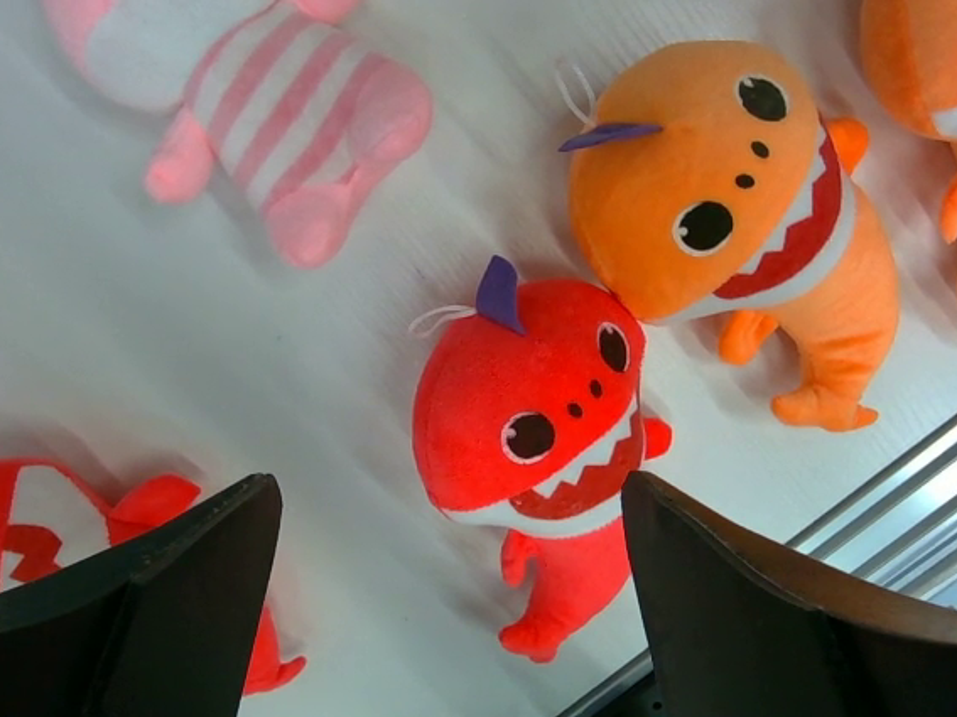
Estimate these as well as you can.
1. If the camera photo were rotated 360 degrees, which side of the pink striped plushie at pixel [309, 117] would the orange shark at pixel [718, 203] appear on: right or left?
right
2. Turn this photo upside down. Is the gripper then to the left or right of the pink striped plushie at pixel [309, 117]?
left
